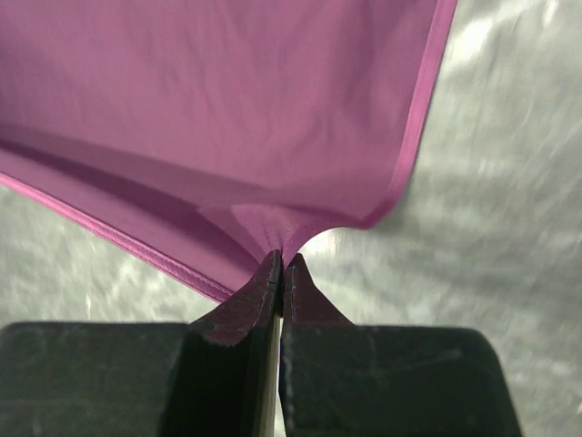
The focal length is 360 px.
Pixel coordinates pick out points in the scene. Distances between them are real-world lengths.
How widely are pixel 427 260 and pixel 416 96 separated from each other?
0.09 m

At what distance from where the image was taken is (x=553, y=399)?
18.2cm

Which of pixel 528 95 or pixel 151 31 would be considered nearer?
pixel 528 95

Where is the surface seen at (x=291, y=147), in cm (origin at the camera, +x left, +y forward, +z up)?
(0.4, 21.1, 4.1)

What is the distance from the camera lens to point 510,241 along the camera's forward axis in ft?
0.58

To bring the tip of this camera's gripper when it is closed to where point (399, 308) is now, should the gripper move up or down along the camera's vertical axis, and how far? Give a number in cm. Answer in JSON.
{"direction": "down", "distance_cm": 3.4}

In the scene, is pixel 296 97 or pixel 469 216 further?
pixel 296 97

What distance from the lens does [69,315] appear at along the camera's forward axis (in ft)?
1.05

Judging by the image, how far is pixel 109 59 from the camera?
0.819ft

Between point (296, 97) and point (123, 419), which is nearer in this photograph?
point (123, 419)

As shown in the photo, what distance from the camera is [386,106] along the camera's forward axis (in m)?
0.19

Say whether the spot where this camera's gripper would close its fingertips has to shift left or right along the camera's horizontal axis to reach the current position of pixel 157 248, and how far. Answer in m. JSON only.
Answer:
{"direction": "left", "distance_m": 0.082}

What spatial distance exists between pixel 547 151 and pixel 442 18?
80 mm

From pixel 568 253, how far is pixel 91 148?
1.023 feet

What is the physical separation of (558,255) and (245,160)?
17.6cm

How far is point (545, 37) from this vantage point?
157 millimetres

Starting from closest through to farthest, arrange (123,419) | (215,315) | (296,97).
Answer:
(123,419)
(215,315)
(296,97)

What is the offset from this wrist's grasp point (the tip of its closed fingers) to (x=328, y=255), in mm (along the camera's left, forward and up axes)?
(-24, 66, -5)

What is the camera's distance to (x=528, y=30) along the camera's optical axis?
0.521 ft

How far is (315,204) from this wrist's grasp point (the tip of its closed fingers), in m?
0.07

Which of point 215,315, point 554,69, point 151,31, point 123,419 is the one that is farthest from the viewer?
point 151,31

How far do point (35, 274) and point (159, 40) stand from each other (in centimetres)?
24.8

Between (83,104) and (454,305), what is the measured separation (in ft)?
0.95

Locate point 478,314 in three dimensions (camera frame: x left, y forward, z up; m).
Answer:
(-0.096, 0.189, -0.052)

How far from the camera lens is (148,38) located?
234mm

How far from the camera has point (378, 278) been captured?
0.21m

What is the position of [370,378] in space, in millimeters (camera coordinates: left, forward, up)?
(-6, 31, -14)
